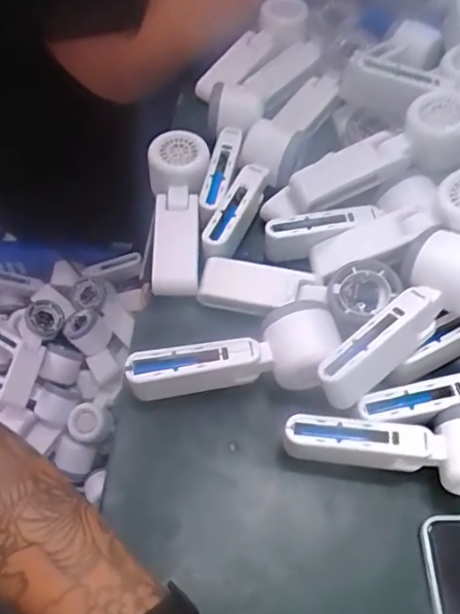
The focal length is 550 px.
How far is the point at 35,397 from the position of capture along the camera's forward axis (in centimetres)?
77.9

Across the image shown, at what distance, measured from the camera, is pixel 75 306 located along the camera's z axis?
0.82 metres

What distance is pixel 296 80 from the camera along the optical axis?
0.58m

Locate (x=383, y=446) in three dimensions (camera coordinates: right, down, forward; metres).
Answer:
(0.106, 0.096, 0.376)

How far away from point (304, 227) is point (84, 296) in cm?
43.8

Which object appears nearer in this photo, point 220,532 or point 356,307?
point 220,532

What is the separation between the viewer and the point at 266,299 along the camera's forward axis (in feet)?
1.49

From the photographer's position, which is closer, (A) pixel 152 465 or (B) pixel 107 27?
(A) pixel 152 465

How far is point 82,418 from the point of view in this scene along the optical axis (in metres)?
0.76

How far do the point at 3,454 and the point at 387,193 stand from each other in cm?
37.6

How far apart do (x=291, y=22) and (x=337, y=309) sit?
1.126ft

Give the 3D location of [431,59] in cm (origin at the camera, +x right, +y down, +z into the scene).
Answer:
(21.4, -26.2, 59.9)

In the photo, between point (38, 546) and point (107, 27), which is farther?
point (107, 27)

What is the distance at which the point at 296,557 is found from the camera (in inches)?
14.54

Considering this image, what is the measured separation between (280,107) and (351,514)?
1.298 ft

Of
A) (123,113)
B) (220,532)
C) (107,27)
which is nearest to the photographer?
(220,532)

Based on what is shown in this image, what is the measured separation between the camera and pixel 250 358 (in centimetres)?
41.0

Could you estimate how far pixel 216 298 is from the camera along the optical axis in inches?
18.03

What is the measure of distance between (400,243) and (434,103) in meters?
0.13

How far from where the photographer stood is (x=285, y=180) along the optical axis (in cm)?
52.1

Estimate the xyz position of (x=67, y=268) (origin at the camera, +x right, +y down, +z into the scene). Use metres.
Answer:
(-0.250, -0.059, 0.840)

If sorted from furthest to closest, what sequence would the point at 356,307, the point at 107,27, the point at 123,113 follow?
1. the point at 123,113
2. the point at 107,27
3. the point at 356,307

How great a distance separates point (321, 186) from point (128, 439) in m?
0.27
